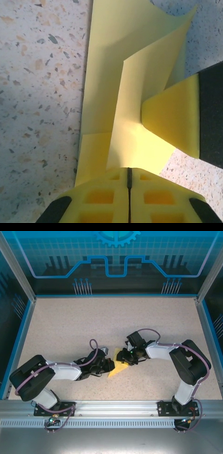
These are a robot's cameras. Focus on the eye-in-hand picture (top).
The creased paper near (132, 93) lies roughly 4.7cm from the fingertips.
